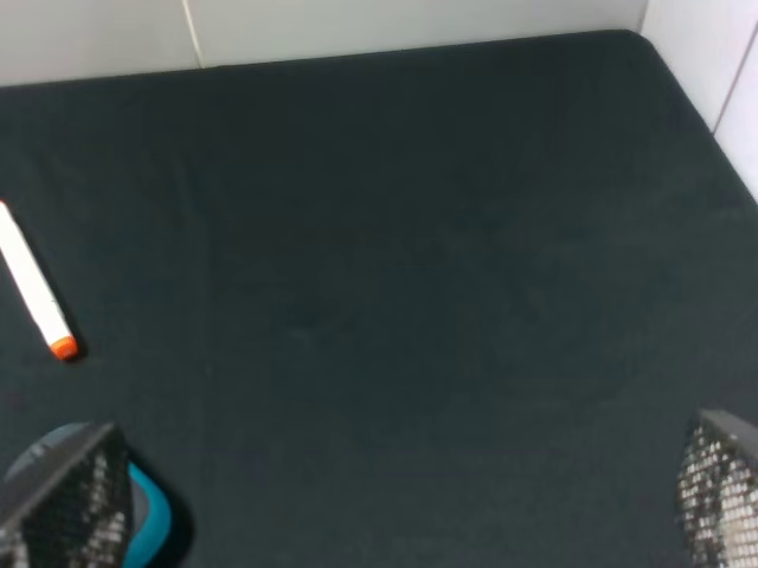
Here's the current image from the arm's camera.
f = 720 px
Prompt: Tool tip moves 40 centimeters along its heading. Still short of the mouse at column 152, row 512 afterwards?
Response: No.

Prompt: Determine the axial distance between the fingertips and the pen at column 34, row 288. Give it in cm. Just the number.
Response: 34.0

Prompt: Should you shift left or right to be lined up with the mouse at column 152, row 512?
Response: left

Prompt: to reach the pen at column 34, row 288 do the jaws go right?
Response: No.

